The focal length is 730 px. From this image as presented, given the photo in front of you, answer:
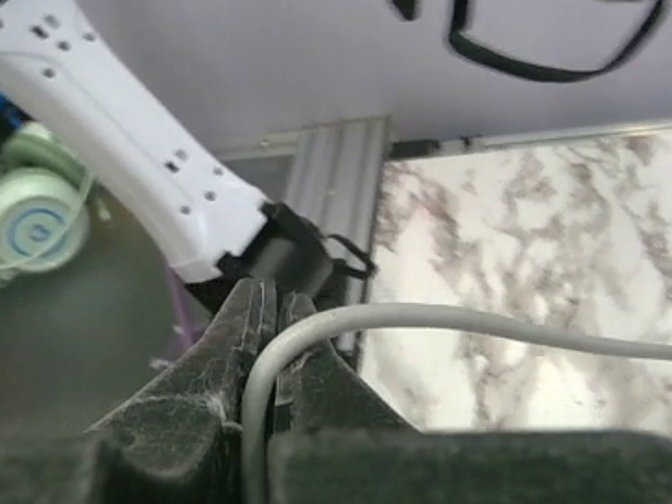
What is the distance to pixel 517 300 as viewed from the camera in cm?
55.8

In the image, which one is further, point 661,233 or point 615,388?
point 661,233

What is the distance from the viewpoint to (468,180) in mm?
655

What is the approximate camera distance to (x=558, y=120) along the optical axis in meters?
0.704

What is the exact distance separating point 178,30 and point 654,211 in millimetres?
461

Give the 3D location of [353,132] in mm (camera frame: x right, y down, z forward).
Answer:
(18, -124, 742)

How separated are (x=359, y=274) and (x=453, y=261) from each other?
0.289ft

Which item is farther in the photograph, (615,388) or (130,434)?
(615,388)

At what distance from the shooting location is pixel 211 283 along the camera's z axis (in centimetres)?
45.4

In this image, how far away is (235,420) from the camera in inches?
3.28

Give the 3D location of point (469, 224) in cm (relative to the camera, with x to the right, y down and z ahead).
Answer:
(11.3, -2.4, 62.0)

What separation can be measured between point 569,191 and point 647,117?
0.137m

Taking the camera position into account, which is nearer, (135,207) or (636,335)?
(135,207)

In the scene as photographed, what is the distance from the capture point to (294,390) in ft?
0.302

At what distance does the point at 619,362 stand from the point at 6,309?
21.85 inches

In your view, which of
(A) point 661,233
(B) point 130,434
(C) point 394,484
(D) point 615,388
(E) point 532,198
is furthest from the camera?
(E) point 532,198

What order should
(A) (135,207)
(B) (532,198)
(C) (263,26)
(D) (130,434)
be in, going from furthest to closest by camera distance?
1. (C) (263,26)
2. (B) (532,198)
3. (A) (135,207)
4. (D) (130,434)

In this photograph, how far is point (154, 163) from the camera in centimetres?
42.1

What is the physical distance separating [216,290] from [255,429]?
0.380 m

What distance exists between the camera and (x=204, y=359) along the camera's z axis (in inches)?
4.07

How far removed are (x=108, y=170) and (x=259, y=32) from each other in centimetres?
31.6

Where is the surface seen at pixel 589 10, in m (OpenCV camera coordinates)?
(0.217, -0.207, 0.613)

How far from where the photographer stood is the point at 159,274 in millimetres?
680
